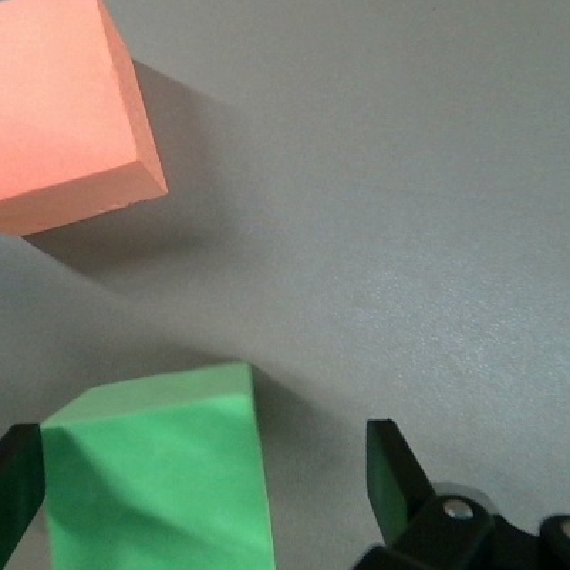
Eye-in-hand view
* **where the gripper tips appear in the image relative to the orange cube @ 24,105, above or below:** Below
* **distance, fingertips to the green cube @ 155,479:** 2.4 cm
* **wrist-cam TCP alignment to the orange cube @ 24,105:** Left by 5.3 cm; up by 9.6 cm
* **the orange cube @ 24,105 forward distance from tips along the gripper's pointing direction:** 0.9 cm
